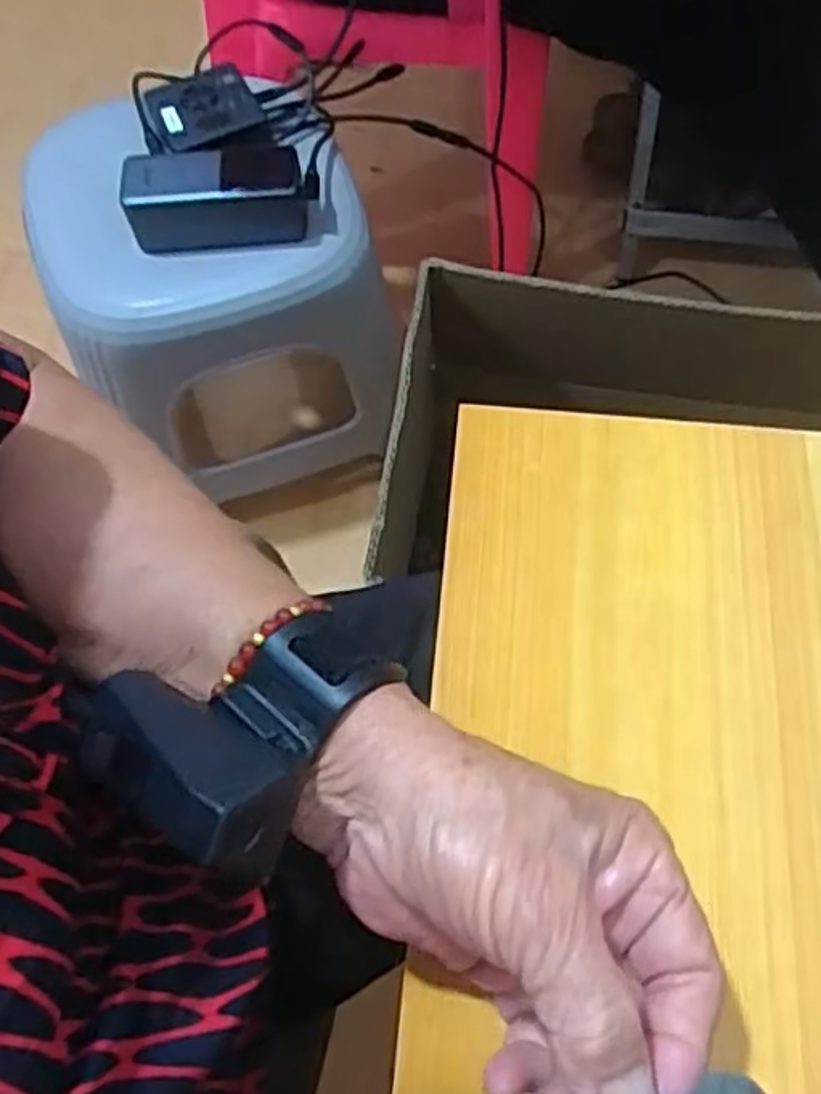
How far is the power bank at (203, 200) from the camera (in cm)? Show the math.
Edges: (120, 205), (307, 188)
Physical span ≈ 14.4 cm
Span in pixels = √((307 - 120)² + (205 - 188)²) = 188 px
Focal length ≈ 890 px
Depth = focal length · physical span / span in pixels = 890 · 14.4 / 188 = 68.2 cm
